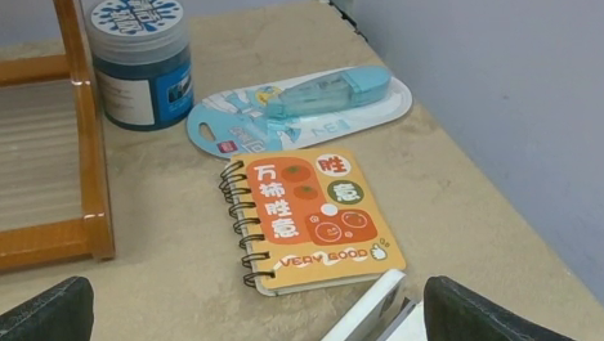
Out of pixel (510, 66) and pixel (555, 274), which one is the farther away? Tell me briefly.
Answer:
Pixel (510, 66) is farther.
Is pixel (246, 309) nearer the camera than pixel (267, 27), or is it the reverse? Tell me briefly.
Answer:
Pixel (246, 309) is the nearer one.
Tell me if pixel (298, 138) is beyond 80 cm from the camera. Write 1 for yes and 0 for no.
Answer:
0
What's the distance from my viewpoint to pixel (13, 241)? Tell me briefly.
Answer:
Around 27.5 cm.
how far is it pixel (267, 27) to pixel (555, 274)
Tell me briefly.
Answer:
I get 31.3 cm.
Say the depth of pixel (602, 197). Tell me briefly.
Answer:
34.5 cm, roughly.
